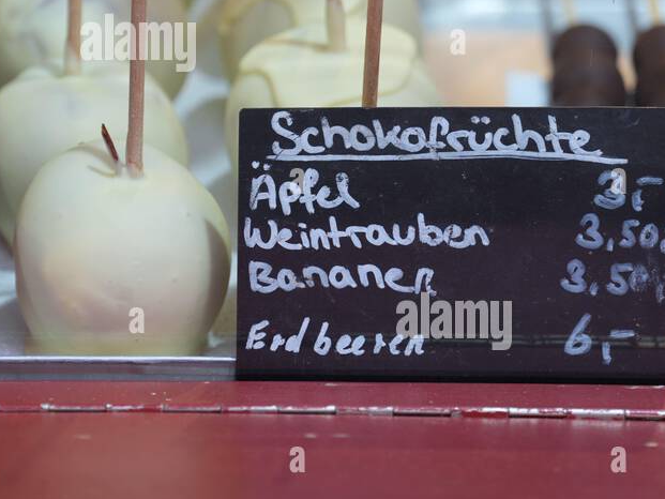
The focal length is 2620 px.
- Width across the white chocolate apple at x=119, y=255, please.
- approx. 7.5 cm
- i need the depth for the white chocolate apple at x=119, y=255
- approx. 88.9 cm
